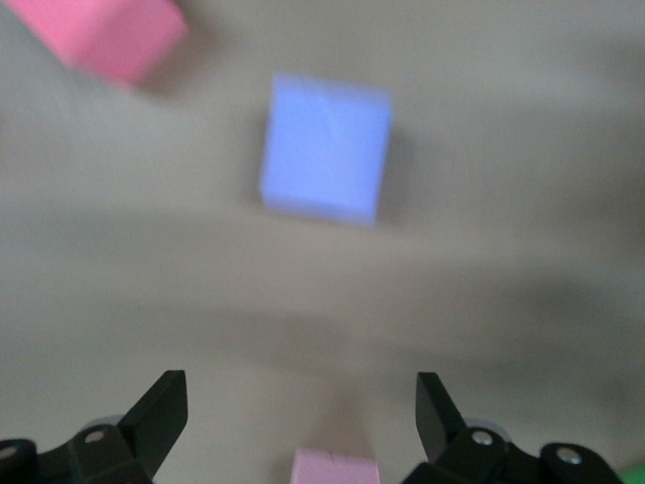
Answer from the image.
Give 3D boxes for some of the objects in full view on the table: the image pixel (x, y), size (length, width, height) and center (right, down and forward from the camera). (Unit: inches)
- blue cube: [326, 152]; [3.5, 2.7, 2.4]; [0.1, -2.2, 8.9] in

